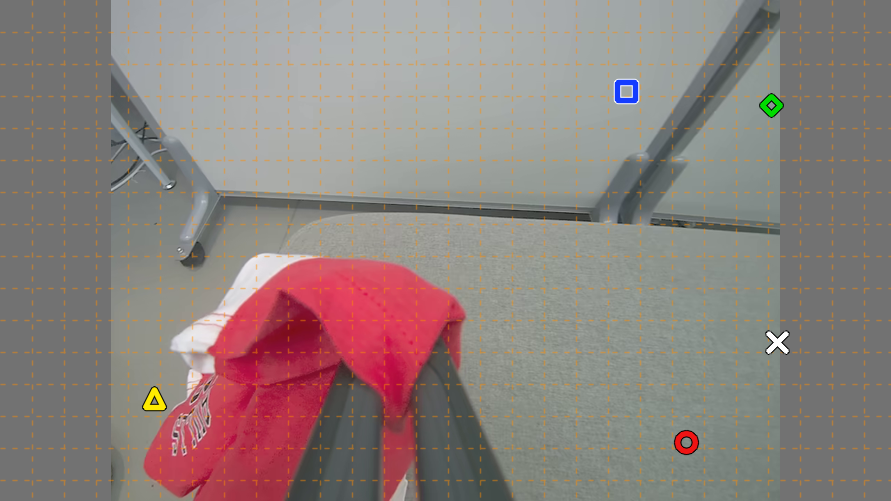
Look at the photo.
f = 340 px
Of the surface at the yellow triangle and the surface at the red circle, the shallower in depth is the surface at the red circle.
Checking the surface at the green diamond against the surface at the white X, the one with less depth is the surface at the white X.
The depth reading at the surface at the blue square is 59.4 centimetres.
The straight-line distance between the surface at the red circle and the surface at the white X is 14.7 centimetres.
